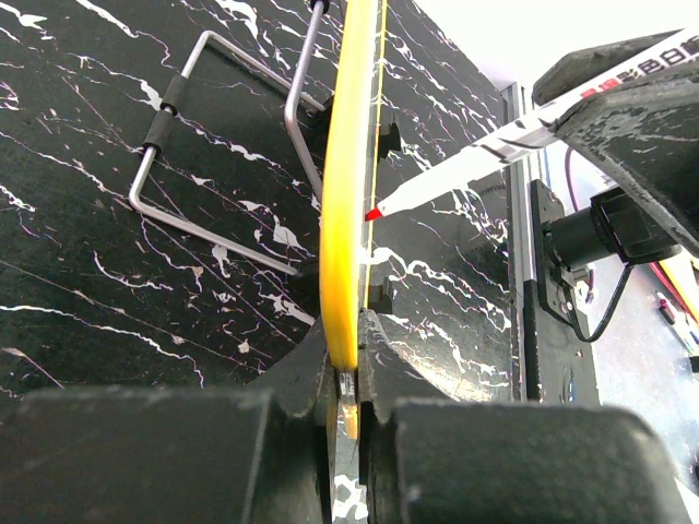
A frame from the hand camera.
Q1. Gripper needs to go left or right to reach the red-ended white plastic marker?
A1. Right.

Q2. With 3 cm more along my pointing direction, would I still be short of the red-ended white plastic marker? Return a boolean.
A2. False

